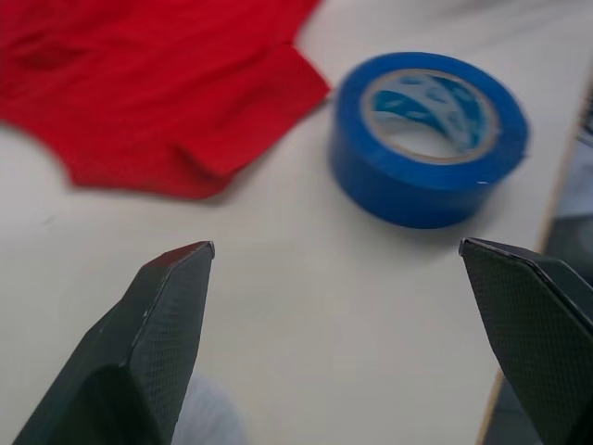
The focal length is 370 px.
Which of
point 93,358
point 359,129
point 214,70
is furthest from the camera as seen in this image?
point 214,70

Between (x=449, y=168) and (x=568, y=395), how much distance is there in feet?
0.466

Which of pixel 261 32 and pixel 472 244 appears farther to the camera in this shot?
pixel 261 32

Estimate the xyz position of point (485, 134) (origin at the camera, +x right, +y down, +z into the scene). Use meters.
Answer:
(0.106, -0.049, 0.203)

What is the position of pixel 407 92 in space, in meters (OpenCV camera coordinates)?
(0.069, -0.081, 0.228)

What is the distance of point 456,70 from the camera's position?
0.219 metres

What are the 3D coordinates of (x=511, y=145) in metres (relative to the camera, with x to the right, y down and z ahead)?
(0.118, -0.042, 0.199)

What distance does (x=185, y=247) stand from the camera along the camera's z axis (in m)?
0.094

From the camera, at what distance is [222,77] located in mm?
288

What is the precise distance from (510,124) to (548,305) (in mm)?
173

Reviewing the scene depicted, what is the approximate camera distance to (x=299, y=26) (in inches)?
12.41

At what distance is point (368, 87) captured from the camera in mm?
216

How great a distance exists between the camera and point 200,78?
29.0cm

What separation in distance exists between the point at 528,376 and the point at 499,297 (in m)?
0.018

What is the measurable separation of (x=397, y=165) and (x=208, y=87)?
170mm

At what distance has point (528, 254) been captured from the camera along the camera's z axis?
7.8 cm

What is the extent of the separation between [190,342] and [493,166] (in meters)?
0.179

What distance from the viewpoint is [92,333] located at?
0.060 m

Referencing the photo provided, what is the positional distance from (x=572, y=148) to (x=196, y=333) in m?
0.252

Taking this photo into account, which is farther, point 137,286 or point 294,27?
point 294,27

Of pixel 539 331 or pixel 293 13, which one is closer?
pixel 539 331

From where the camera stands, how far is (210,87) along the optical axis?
282mm

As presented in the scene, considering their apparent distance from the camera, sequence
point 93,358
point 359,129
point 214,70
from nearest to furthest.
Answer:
point 93,358, point 359,129, point 214,70
